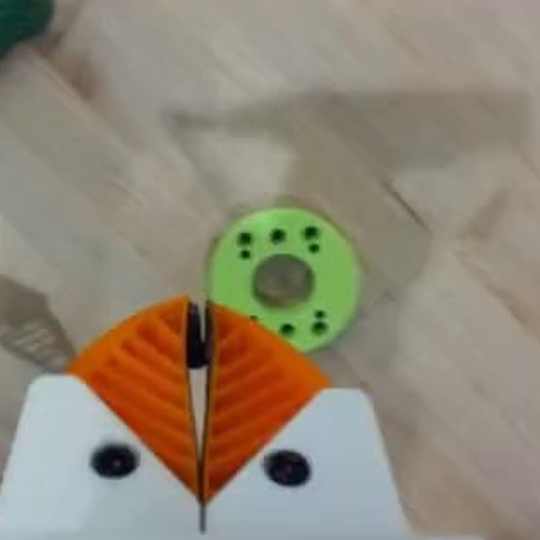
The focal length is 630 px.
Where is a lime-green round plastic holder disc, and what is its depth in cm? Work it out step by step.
Pixel: (271, 232)
Endpoints: (223, 234), (355, 308)
Apparent size = √((355 − 223)² + (308 − 234)²) = 151 px
True size ≈ 8.9 cm
Distance = focal length × true size ÷ apparent size = 630 × 8.9 ÷ 151 = 37.1 cm
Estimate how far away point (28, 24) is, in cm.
35.4
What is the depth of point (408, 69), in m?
0.350
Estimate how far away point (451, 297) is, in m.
0.380
